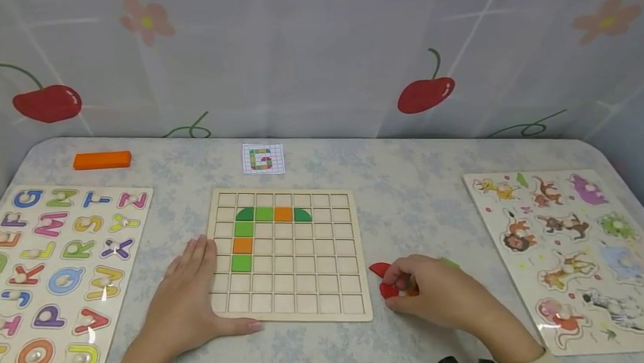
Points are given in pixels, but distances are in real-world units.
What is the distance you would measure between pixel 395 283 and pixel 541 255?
21.5 centimetres

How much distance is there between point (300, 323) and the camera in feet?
1.558

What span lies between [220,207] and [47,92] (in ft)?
1.127

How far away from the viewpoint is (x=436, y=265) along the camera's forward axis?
45.9cm

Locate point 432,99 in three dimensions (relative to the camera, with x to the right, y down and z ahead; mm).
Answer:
(182, -152, 667)

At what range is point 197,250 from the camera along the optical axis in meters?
0.505

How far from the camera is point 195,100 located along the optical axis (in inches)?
23.25

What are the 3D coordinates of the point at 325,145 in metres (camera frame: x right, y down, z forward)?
(0.005, -0.070, 0.670)

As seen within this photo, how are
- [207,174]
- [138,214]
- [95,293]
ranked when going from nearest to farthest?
1. [95,293]
2. [138,214]
3. [207,174]

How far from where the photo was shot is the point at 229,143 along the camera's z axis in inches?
25.48

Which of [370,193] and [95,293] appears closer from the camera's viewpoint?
[95,293]

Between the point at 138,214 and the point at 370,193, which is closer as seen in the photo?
the point at 138,214

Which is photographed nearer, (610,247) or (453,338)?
(453,338)

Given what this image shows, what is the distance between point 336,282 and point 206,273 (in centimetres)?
17.2

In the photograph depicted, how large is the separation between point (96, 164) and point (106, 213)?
11.0cm

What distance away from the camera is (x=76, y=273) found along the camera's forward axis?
470 millimetres

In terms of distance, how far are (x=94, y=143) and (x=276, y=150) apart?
32.7 cm

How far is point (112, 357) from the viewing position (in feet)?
1.386

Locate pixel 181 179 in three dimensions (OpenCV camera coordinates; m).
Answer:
(-0.230, -0.004, 0.598)

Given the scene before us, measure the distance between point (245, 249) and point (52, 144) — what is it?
16.44 inches

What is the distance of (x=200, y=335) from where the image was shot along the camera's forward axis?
1.403ft

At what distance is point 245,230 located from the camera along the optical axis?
0.546m

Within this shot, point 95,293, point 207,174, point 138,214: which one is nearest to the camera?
point 95,293
